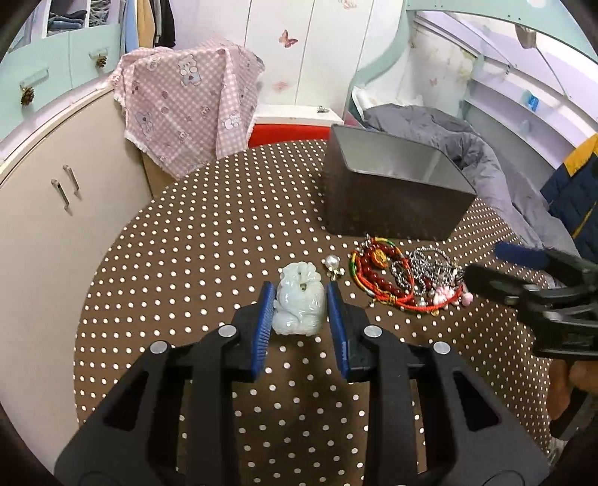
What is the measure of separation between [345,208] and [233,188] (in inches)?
4.70

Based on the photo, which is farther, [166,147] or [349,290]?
[166,147]

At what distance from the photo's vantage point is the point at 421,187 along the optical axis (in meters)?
0.17

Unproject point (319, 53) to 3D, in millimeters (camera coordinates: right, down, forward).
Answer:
(129, -1187, 1200)

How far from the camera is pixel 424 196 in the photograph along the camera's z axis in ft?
0.57

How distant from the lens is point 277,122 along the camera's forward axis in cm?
126.9

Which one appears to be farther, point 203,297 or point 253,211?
point 253,211

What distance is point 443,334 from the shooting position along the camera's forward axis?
14.5 cm

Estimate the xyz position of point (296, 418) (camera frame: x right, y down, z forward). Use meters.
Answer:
(-0.002, 0.106, 0.100)

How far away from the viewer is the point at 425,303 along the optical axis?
0.539 ft

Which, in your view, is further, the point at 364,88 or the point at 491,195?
the point at 364,88

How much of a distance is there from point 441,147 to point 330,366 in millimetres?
1239

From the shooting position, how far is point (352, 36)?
1.11 metres

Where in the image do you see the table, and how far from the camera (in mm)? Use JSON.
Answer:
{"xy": [187, 262], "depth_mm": 164}

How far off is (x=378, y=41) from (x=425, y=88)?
0.58 metres

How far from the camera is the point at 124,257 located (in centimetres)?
15.4

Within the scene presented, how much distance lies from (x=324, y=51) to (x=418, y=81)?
0.79 m

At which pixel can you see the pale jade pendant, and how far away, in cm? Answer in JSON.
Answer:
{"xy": [299, 304], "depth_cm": 11.3}

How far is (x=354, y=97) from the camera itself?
137.2cm
